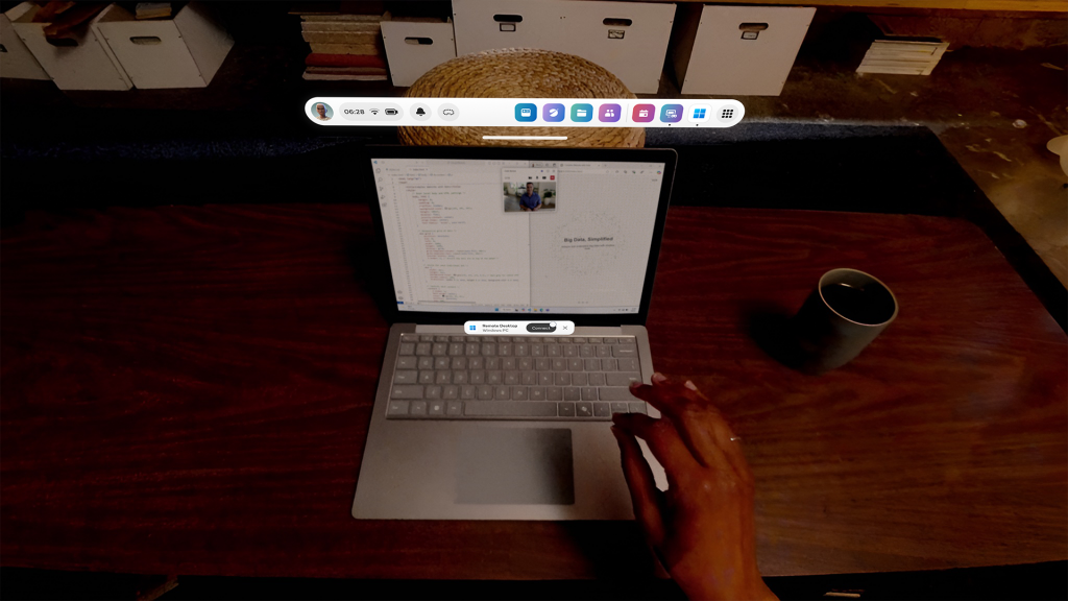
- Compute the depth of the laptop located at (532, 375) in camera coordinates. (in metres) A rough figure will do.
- The range from the camera to the laptop located at (532, 375) is 0.70 m.
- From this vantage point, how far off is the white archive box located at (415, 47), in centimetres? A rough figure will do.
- The range from the camera to the white archive box located at (415, 47) is 149 cm.
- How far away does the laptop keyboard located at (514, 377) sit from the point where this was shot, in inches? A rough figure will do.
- Looking through the camera, the laptop keyboard located at (514, 377) is about 28 in away.
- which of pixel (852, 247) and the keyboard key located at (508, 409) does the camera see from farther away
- From the camera's viewpoint, the farther of pixel (852, 247) and the keyboard key located at (508, 409) is pixel (852, 247).
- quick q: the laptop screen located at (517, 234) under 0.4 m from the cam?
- nope
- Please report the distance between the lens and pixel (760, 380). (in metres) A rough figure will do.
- From where the picture was taken, pixel (760, 380) is about 0.71 m away.
